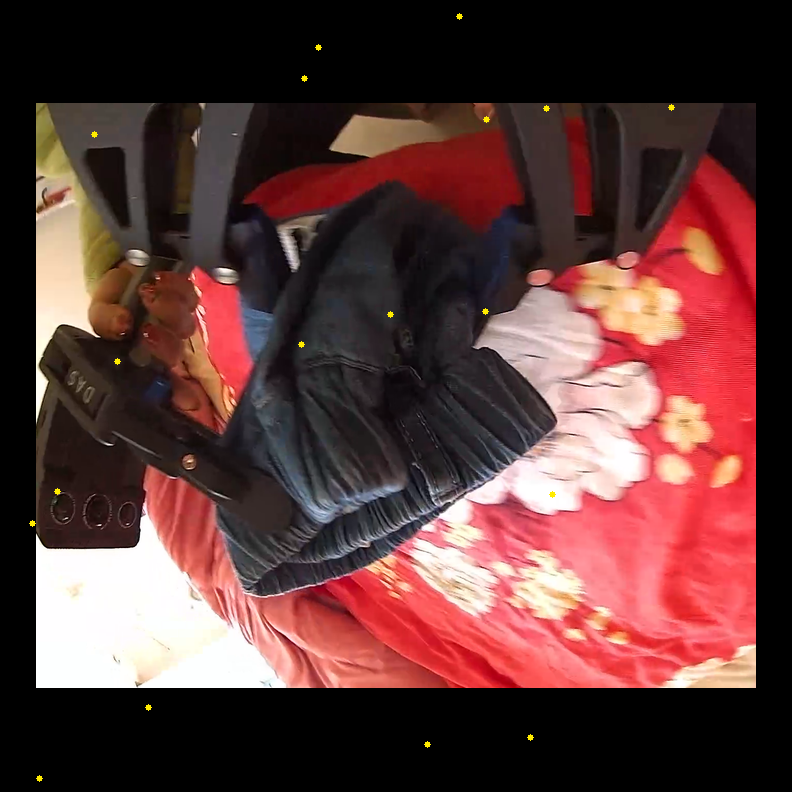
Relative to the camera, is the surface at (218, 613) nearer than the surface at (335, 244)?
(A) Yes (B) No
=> B
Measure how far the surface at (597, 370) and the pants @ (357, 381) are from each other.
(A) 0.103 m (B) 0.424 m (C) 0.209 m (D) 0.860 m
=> A
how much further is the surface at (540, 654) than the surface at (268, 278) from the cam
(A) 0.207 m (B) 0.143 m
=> B
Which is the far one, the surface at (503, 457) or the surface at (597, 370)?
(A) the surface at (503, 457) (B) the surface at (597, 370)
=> B
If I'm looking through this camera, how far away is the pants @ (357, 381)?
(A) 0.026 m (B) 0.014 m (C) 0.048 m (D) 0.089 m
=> D
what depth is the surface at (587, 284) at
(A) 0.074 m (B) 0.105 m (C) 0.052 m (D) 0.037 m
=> B
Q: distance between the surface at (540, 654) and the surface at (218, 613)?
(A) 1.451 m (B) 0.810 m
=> B
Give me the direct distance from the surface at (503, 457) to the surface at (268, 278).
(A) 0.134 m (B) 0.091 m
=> B
